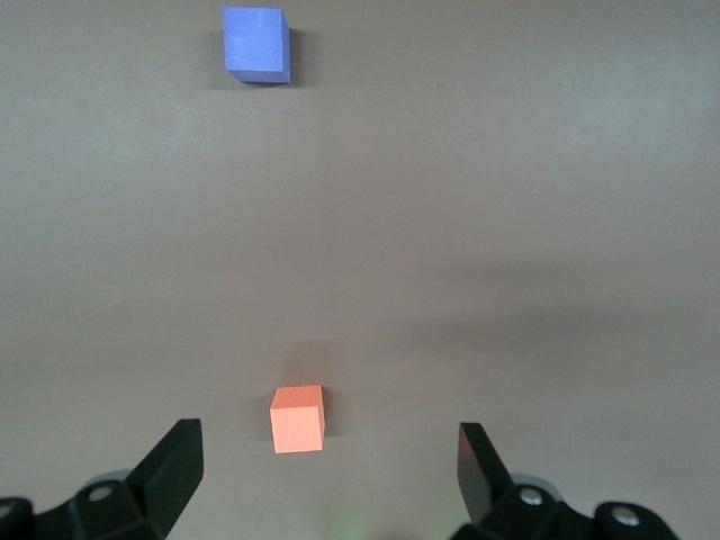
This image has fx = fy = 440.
Query: Using the orange block near (x=296, y=410) as the anchor, which vertical direction in the image is the blue block near (x=255, y=30)? Pick up or down.
A) down B) up
Result: B)
Query: In the picture, do the jaws of the gripper sit to the left or to the right of the blue block near (x=255, y=30)?
A) right B) left
Result: A)
Query: From the orange block near (x=296, y=410), is the gripper toward the left or right edge of the image?
A) right B) left
Result: A)
Query: Picture the gripper moving 0.2 m forward the way it points: would its fingertips end up past the blue block near (x=255, y=30)?
A) No B) Yes
Result: A)
